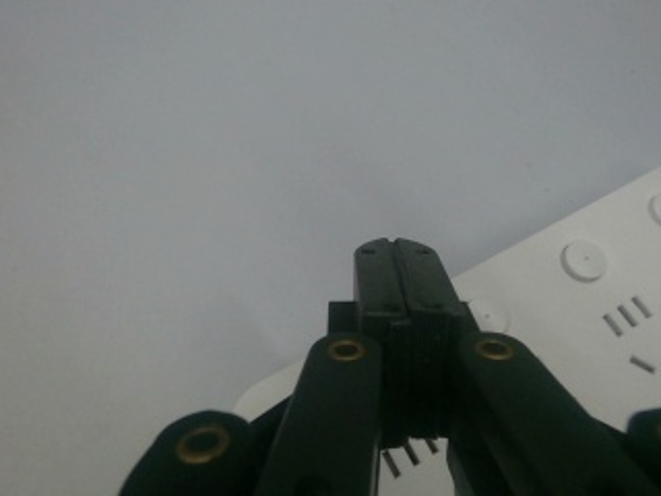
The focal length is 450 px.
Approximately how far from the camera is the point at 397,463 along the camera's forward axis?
0.124m

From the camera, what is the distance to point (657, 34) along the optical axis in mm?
241

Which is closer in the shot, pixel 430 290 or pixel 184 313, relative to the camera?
pixel 430 290

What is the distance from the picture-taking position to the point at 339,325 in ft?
0.282

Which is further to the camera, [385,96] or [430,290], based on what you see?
[385,96]

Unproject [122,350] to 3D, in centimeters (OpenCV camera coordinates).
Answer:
(-7.7, 3.8, 16.9)

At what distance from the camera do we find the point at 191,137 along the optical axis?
21.1 centimetres

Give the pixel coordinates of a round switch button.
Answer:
(484, 311)

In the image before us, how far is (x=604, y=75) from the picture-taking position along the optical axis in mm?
228

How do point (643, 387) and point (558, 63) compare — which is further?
point (558, 63)

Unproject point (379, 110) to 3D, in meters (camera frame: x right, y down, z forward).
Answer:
(0.024, -0.067, 0.218)

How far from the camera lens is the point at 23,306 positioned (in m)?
0.176

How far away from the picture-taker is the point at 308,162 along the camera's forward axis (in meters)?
0.205

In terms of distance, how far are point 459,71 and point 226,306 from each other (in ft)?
0.542

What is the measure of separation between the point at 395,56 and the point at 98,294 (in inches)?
7.11

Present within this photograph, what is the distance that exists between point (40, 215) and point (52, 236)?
0.50 inches

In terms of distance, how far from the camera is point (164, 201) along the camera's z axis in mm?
196

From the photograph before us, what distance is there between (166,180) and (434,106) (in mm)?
131
